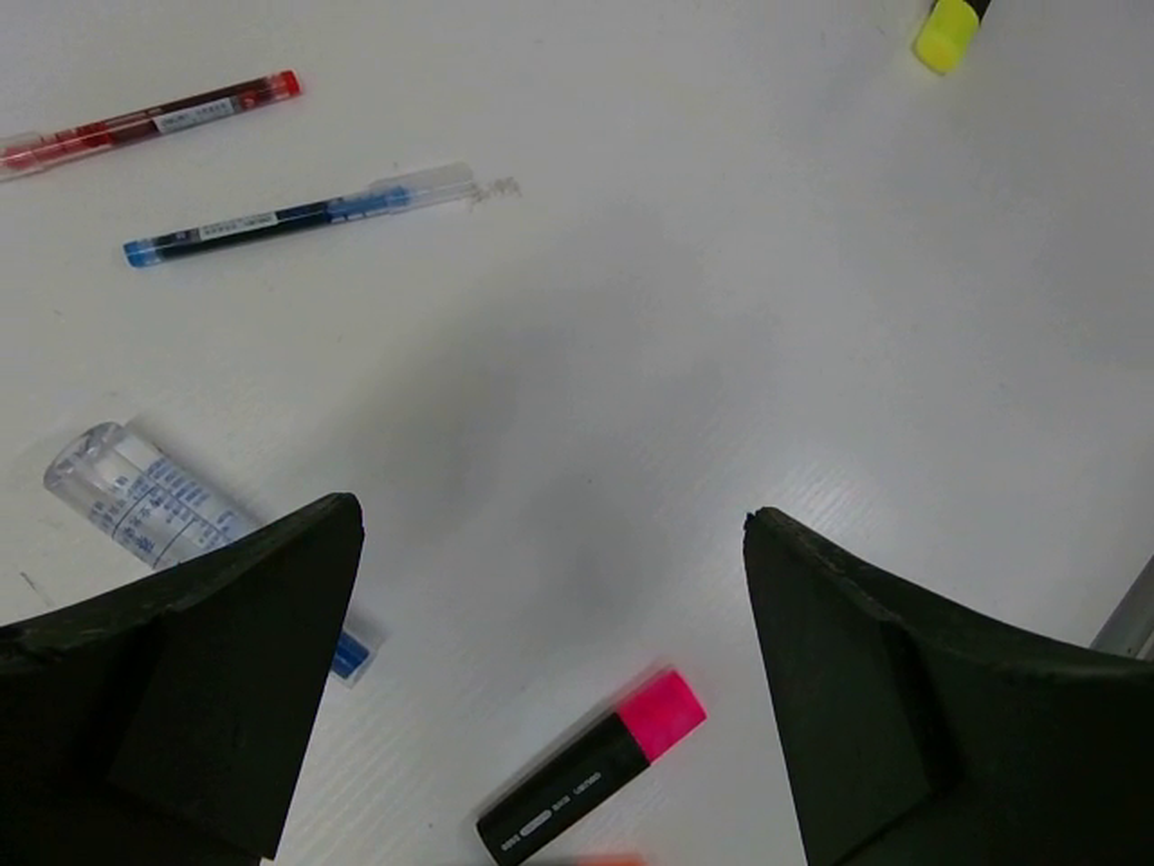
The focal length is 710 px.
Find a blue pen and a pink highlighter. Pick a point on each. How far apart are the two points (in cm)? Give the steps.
Blue pen: pixel (402, 193), depth ≈ 30.2 cm
Pink highlighter: pixel (662, 711), depth ≈ 30.2 cm
Gap in the image plane ≈ 24.8 cm
Depth gap = 30.2 − 30.2 = 0.0 cm
Straight-line distance = √(gap in the image plane² + depth gap²) = √(24.8² + 0.0²) = 24.8 cm
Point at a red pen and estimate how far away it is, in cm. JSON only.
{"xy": [29, 152], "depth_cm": 26.8}
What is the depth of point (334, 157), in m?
0.30
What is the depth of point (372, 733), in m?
0.28
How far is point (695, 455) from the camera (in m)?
0.33
